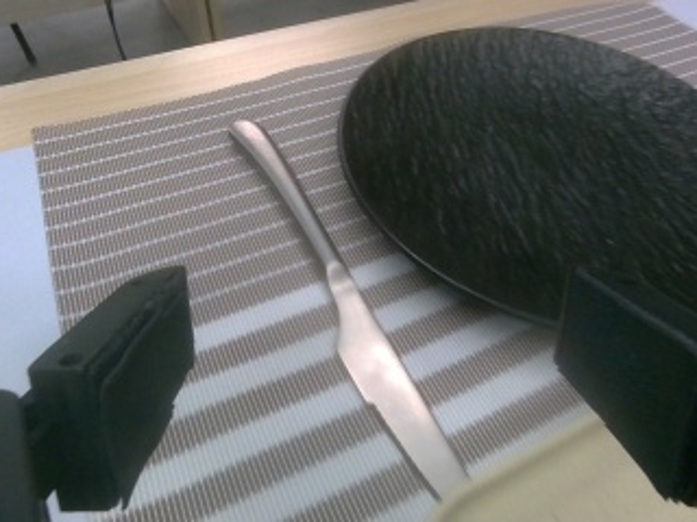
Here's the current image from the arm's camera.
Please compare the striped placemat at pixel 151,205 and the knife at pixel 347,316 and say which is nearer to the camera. The knife is nearer the lens.
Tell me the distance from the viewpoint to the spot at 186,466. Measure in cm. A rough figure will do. It's 16 centimeters away.
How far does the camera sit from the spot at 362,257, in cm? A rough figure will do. Somewhere near 21 centimeters.
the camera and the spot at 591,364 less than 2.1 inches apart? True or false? false
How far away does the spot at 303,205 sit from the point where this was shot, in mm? Approximately 223 millimeters.
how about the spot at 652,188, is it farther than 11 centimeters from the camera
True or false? true
